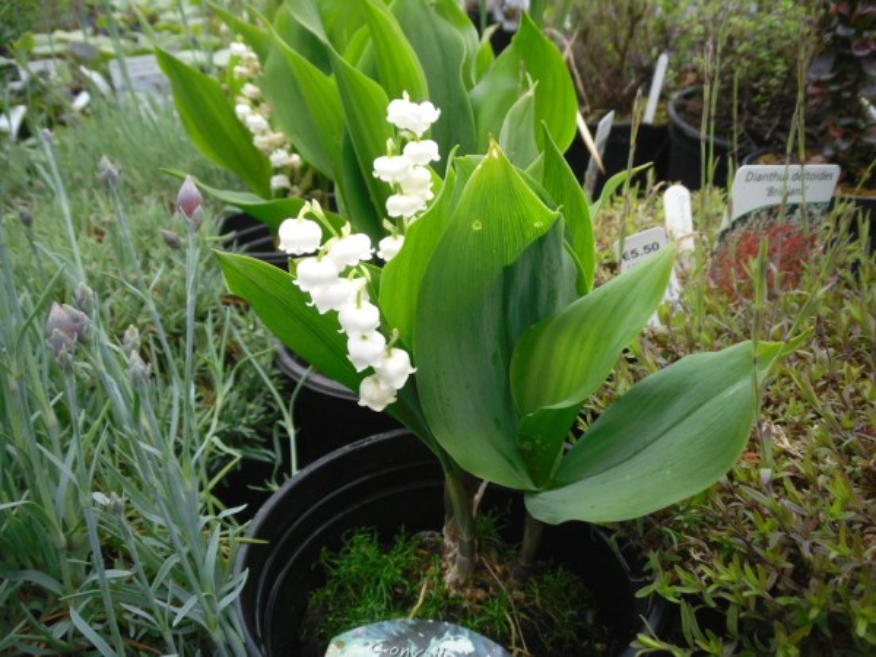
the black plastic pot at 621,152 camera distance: 1.17 metres.
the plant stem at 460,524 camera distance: 0.61 metres.
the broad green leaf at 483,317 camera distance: 0.54 metres.
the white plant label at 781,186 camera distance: 0.72 metres.
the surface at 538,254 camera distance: 0.54 metres.
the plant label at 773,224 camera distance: 0.74 metres.
